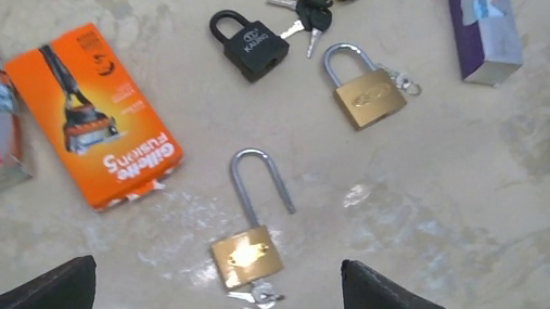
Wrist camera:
<question>What is the depth gap between the gripper fingertips and the key near (260, 291), along the approach direction only? I need it in cm. Format: JSON</question>
<answer>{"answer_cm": 12.0}</answer>
<question>Estimate depth: the brass padlock near (367, 97). I need it in cm. Format: JSON</question>
<answer>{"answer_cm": 45.5}</answer>
<question>Does the end effector have to travel left to line up with the brass padlock near (367, 97)? Format: JSON</question>
<answer>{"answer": false}</answer>
